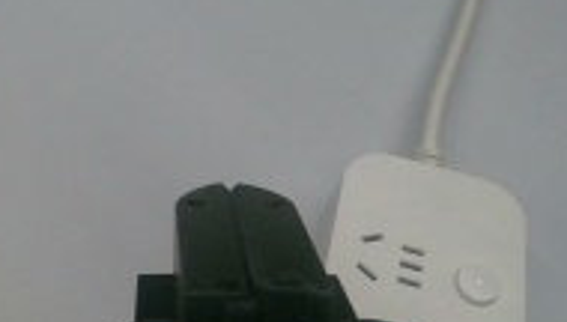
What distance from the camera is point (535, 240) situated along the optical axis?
286 mm

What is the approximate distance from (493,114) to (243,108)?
11.6 cm

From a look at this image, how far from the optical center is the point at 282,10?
340 millimetres

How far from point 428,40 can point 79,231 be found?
0.659ft

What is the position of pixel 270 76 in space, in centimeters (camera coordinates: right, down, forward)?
(-0.8, -4.0, 31.2)

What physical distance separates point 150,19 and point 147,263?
134 mm

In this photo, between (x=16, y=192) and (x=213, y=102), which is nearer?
(x=16, y=192)

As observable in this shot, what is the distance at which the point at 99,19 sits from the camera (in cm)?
31.2

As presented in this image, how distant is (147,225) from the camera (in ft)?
0.827

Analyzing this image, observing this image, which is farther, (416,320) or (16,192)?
(16,192)

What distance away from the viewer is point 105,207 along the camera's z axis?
0.253m

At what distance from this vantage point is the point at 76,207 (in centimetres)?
25.0

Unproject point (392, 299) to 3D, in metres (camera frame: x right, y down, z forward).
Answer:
(0.034, 0.045, 0.220)

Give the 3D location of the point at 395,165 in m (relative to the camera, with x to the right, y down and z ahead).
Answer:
(0.040, 0.002, 0.253)

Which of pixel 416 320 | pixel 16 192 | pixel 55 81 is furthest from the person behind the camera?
pixel 55 81

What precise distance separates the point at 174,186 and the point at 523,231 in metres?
0.130

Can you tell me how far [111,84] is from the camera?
0.950ft

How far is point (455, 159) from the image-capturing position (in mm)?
303

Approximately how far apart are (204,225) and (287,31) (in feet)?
0.816

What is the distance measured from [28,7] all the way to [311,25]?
0.142 metres

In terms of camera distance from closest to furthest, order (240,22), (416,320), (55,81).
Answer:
(416,320) < (55,81) < (240,22)

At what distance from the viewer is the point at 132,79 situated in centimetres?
29.4
